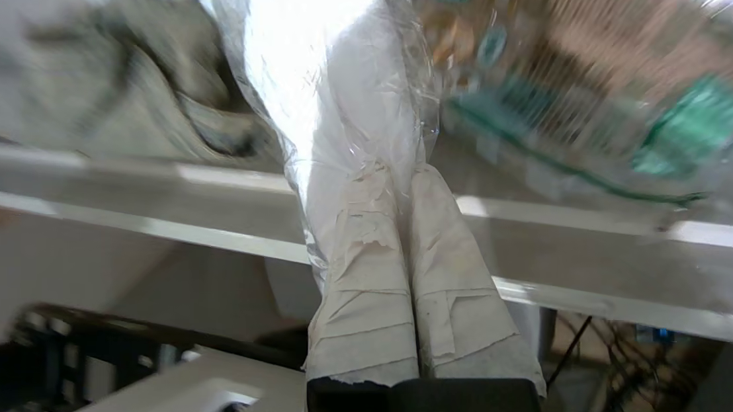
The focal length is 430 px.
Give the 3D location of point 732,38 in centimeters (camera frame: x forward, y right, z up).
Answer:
(22.5, 19.2, 8.8)

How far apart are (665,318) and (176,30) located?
1.428 feet

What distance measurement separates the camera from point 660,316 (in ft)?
0.746

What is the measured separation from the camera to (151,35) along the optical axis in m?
0.387

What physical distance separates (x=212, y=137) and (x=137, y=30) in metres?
0.142

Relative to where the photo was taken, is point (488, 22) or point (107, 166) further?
point (107, 166)

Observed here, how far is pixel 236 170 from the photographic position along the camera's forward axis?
1.190 feet

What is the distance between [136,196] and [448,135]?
273 millimetres

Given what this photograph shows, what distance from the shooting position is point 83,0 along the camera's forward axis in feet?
1.293

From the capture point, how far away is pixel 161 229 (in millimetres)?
344

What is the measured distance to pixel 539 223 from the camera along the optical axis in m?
0.288

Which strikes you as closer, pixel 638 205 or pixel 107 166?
pixel 638 205

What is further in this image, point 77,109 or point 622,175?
point 77,109

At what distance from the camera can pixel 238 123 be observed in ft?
1.124

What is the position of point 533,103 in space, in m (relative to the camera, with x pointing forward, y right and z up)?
(0.302, 0.117, 0.072)

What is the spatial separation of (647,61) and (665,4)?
0.106 feet

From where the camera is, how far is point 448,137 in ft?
1.137

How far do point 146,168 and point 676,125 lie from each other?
410 mm

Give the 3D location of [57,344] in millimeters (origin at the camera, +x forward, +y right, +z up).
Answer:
(531, -391, -175)

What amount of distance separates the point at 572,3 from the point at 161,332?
517 mm

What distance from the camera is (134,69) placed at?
38.6cm
